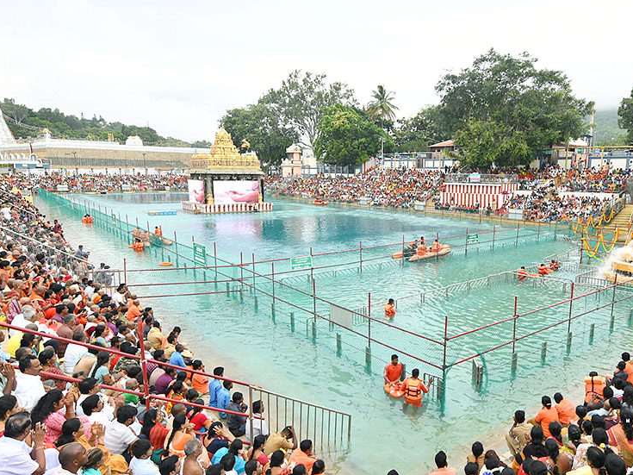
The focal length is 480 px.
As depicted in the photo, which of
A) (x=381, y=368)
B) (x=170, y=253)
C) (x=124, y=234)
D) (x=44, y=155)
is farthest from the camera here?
(x=44, y=155)

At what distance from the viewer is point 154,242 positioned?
95.1 feet

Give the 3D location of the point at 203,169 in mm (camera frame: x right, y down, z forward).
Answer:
(-11653, -7133, 54862)

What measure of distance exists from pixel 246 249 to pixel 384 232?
11.9m

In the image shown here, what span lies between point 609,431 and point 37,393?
25.0ft

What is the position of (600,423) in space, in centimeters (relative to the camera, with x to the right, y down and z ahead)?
(394, 258, 602)

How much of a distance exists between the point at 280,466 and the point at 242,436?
2134mm

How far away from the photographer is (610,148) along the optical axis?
4892cm

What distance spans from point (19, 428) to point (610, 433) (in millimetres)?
6691

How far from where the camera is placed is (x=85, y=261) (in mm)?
21953

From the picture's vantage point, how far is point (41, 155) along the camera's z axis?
83718 mm

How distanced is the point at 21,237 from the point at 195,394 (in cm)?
1713

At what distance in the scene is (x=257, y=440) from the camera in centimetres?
668

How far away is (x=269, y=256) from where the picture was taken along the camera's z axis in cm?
2951

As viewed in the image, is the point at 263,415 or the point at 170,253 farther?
the point at 170,253

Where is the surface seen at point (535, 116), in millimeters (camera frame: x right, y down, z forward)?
(22223, -12232, 46952)

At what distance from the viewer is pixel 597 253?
2537 cm

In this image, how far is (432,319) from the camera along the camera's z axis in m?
15.8

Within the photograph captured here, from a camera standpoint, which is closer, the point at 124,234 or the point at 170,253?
the point at 170,253

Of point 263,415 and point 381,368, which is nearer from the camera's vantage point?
point 263,415

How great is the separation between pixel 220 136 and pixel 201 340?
4391 cm

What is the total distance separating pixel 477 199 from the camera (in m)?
47.8

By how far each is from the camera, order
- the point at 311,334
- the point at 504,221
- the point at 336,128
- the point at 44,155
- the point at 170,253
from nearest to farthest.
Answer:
the point at 311,334 → the point at 170,253 → the point at 504,221 → the point at 336,128 → the point at 44,155
